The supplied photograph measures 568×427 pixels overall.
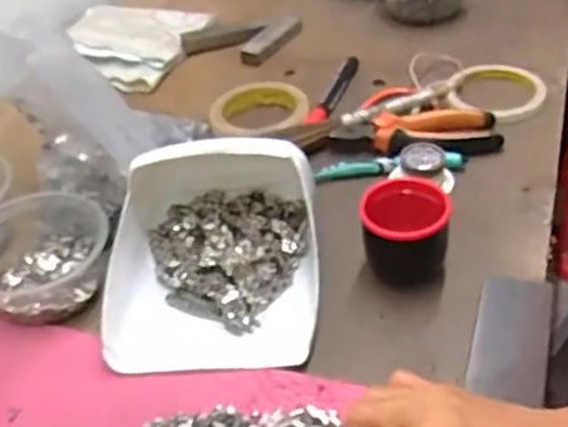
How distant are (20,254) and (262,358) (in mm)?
236

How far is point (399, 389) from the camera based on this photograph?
1.328ft

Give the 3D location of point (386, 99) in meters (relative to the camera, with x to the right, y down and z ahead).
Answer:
(0.101, -0.112, 0.714)

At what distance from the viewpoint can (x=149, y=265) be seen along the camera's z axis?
57.7cm

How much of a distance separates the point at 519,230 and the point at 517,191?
0.047 metres

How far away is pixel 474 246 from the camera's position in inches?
22.61

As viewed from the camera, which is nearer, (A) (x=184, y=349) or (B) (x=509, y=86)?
(A) (x=184, y=349)

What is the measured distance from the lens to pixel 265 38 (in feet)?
2.764

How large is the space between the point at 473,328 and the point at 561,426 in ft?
0.503

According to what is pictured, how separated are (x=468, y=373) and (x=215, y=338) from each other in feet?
0.578

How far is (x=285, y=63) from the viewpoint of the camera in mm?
831

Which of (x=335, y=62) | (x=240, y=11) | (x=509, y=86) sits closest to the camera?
(x=509, y=86)

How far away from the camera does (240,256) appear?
0.558 m

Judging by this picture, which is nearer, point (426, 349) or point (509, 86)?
point (426, 349)

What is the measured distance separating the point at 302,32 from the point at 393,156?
29.5 cm

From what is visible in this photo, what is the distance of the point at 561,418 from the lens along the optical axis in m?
0.370

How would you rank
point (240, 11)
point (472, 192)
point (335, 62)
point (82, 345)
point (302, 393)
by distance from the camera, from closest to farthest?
point (302, 393) < point (82, 345) < point (472, 192) < point (335, 62) < point (240, 11)

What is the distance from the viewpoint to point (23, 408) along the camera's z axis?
1.614 feet

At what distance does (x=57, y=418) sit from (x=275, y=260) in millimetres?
187

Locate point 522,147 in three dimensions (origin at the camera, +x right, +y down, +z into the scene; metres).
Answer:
(0.214, -0.059, 0.650)

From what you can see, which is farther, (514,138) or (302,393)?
(514,138)

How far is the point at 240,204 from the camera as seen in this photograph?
0.596 meters

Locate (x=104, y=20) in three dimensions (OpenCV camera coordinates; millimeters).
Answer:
(-218, -234, 891)
